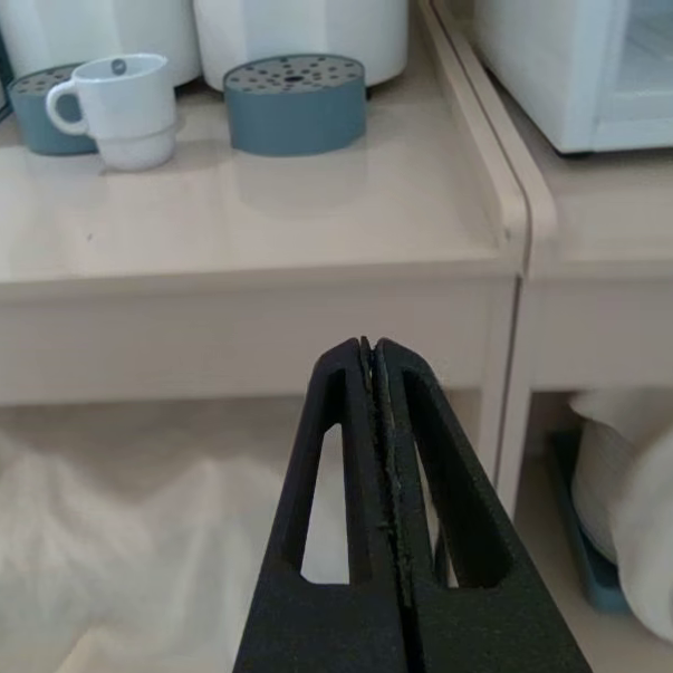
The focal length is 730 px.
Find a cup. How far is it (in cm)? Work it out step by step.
Location: (122, 108)
Endpoints: (52, 121), (175, 107)
Apparent size = sqrt((175 - 52)^2 + (121 - 107)^2) = 124 px
True size: about 9.6 cm
Depth = focal length * true size / apparent size = 730 * 9.6 / 124 = 56.5 cm
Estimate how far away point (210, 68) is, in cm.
69.4
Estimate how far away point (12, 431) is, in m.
0.759
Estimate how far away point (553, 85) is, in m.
0.507
